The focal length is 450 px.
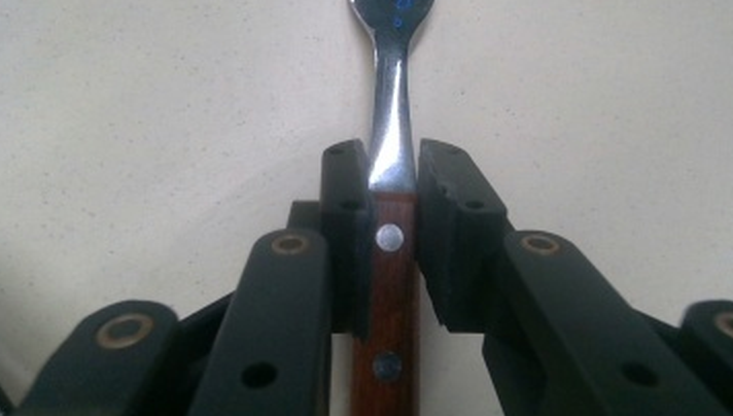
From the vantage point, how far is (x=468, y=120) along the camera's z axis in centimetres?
12.0

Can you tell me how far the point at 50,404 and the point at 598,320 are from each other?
0.227ft

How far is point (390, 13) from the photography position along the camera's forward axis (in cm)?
11.3

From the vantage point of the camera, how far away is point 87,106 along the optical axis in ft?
0.349

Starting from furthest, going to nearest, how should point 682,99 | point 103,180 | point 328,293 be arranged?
point 682,99
point 103,180
point 328,293

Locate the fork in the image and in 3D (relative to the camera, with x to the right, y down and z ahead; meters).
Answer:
[390, 231], at (0.005, 0.005, 0.099)

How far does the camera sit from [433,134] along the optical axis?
0.114 meters

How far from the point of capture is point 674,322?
11.7 centimetres

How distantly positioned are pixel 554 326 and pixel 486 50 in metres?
0.088

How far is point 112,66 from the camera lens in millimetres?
109

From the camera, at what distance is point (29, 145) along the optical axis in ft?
0.337

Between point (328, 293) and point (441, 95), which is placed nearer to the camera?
point (328, 293)

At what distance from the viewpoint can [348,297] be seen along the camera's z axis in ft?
0.278

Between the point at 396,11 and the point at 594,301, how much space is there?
0.273 feet

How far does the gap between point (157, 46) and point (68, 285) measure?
6.1cm

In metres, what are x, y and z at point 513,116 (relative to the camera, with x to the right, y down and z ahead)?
(0.040, -0.025, 0.122)

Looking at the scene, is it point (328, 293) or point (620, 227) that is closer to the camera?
point (328, 293)

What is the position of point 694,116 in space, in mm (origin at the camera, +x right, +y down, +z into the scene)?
(96, -27, 131)
